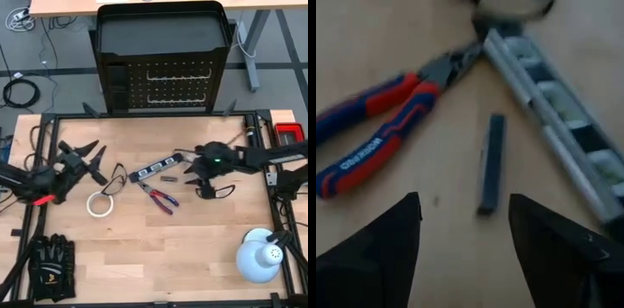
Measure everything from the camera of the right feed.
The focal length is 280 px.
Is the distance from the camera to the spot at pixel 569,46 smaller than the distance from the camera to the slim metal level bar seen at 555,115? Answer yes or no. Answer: No.
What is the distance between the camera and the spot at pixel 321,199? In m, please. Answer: ~0.169 m.
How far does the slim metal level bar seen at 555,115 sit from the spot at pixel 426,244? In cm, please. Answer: ~12.1 cm.
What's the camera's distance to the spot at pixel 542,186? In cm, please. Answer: ~19.3 cm.
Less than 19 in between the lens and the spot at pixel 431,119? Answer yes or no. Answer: Yes.
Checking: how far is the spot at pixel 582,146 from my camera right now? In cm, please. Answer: ~18.9 cm.
